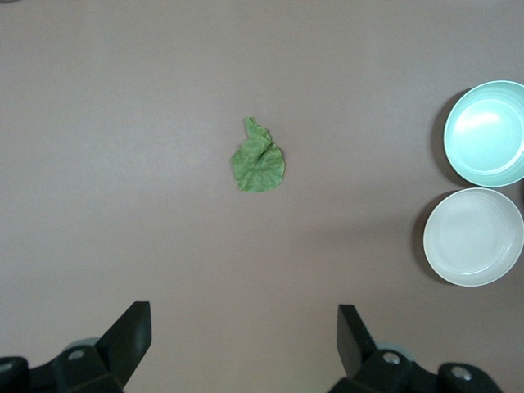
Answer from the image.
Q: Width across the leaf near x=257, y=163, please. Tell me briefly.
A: Approximately 9.5 cm.
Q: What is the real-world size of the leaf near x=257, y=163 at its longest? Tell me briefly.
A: I'd put the leaf near x=257, y=163 at 14.2 cm.
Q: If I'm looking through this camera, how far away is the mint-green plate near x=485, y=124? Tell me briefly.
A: 60.9 cm from the camera.
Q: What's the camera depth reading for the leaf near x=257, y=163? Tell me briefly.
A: 61.1 cm.
